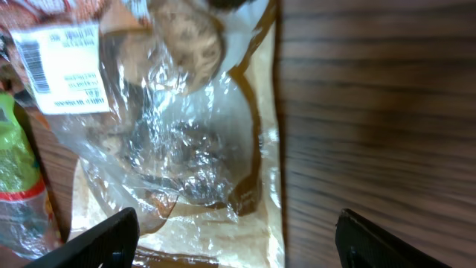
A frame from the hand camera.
The three-part move needed to put the fingertips on the barcode label at (60, 55) is 0.079 metres to the left, 0.058 metres up and 0.040 metres forward.
